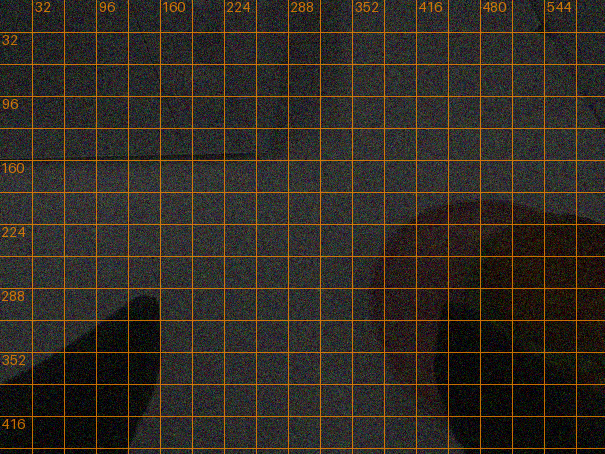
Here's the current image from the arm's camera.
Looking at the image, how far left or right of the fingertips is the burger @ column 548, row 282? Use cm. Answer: right 15.4 cm
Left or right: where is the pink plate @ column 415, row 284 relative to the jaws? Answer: right
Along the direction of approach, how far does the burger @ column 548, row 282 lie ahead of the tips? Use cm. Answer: 15.3 cm
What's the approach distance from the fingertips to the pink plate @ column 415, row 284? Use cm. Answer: 25.6 cm
